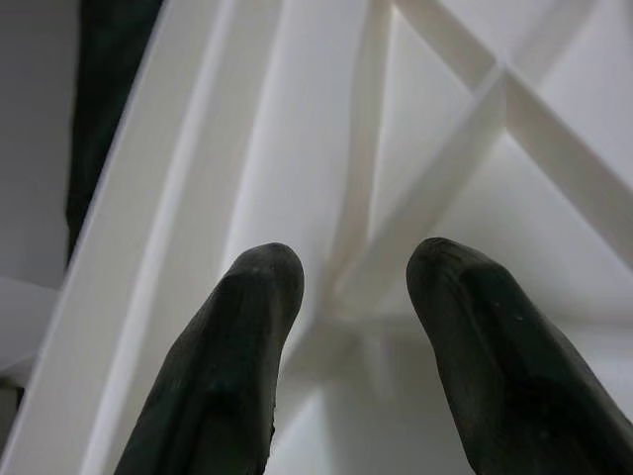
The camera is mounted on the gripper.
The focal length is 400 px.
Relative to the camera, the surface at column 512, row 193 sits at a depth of 12.4cm.
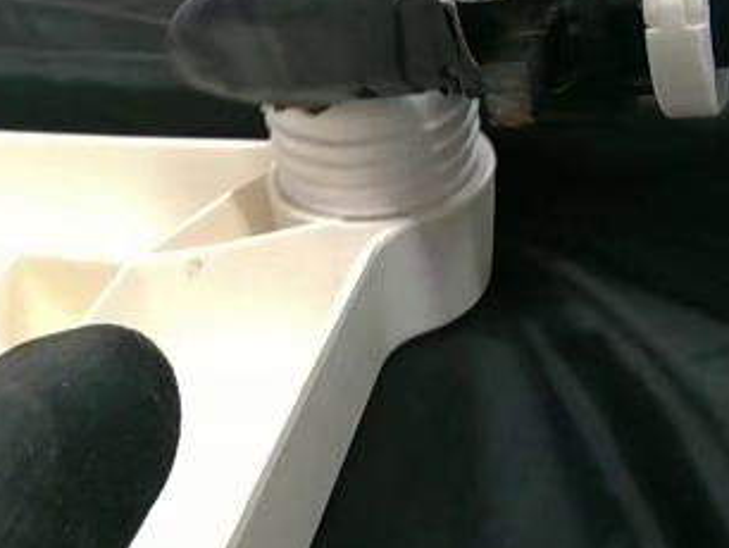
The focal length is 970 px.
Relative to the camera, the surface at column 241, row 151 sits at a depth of 24.6cm.
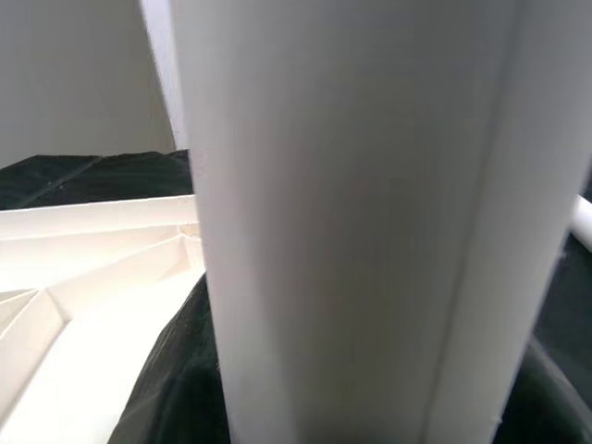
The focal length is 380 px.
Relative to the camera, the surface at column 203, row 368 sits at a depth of 6.0cm.
